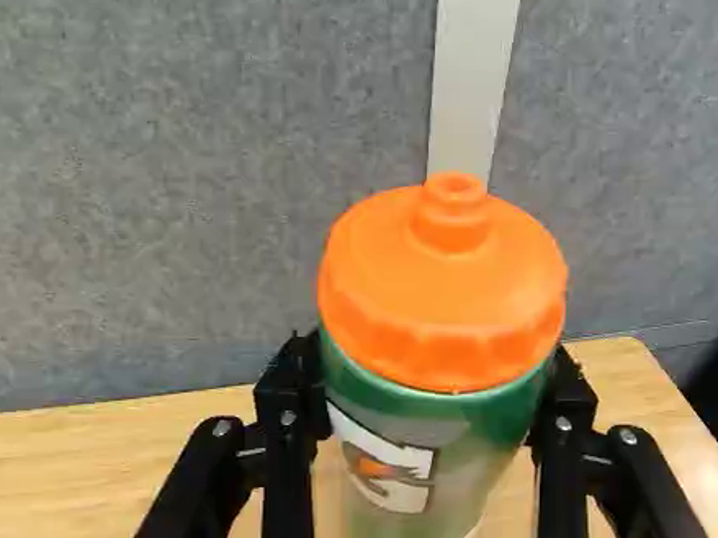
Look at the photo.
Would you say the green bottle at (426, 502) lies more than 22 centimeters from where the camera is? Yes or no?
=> No
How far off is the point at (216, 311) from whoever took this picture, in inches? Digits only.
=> 12.0
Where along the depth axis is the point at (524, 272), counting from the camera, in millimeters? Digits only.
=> 90
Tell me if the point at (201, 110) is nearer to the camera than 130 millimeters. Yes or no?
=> No
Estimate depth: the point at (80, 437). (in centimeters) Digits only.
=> 29.5
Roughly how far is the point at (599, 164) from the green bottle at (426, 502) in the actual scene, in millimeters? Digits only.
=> 233
